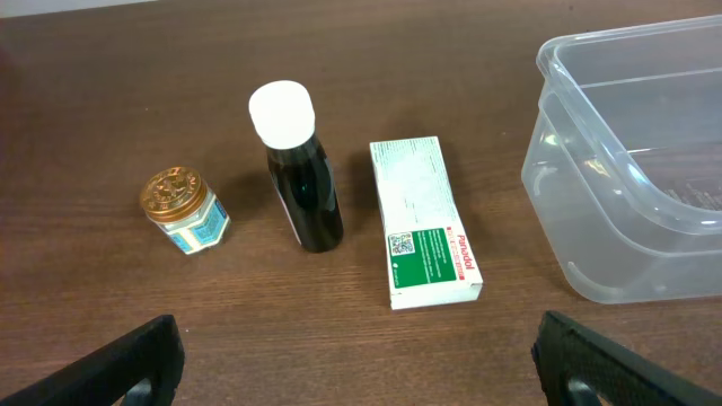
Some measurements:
> what's the camera-frame offset from the small jar near (182,206) to the white cap near (279,103) (left/right, up/down, forward/back)?
right by 0.070 meters, up by 0.050 meters, back by 0.047 meters
> Could the fingertips reach the white-and-green carton near (434,275) only by traveling more than 0.056 meters in a straight line? (yes/no)
yes
